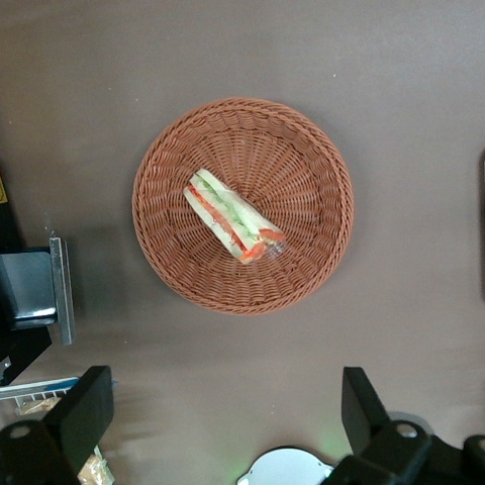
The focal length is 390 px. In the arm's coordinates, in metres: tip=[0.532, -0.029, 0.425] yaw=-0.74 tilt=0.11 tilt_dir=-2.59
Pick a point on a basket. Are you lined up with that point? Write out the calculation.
Basket: pixel (307, 172)
Going straight down, the gripper lands at: (256, 216)
Offset right in the picture ≈ 0.069 m
Offset up in the picture ≈ 0.047 m
Picture right, in the arm's axes = (cos(yaw), sin(yaw)) = (cos(-0.74), sin(-0.74)) = (0.738, -0.674)
Picture up, in the arm's axes = (-sin(yaw), cos(yaw)) = (0.674, 0.738)
Move = offset right · picture right + offset up · picture up = 0.069 · (0.738, -0.674) + 0.047 · (0.674, 0.738) = (0.083, -0.012) m
New position = tip + move = (0.532, -0.029) + (0.083, -0.012) = (0.615, -0.041) m
Length of the move = √(0.083² + (-0.012)²) = 0.084 m
Lined up (within 0.02 m)? 0.084 ≥ 0.02, so no
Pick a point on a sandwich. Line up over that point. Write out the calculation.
Sandwich: pixel (232, 217)
Going straight down, the gripper lands at: (256, 216)
Offset right in the picture ≈ -0.028 m
Offset up in the picture ≈ 0.001 m
Picture right, in the arm's axes = (cos(yaw), sin(yaw)) = (cos(-0.74), sin(-0.74)) = (0.738, -0.674)
Picture up, in the arm's axes = (-sin(yaw), cos(yaw)) = (0.674, 0.738)
Move = offset right · picture right + offset up · picture up = -0.028 · (0.738, -0.674) + 0.001 · (0.674, 0.738) = (-0.020, 0.020) m
New position = tip + move = (0.532, -0.029) + (-0.020, 0.020) = (0.512, -0.009) m
Length of the move = √((-0.020)² + 0.020²) = 0.028 m
Lined up already (within 0.02 m)? 0.028 ≥ 0.02, so no
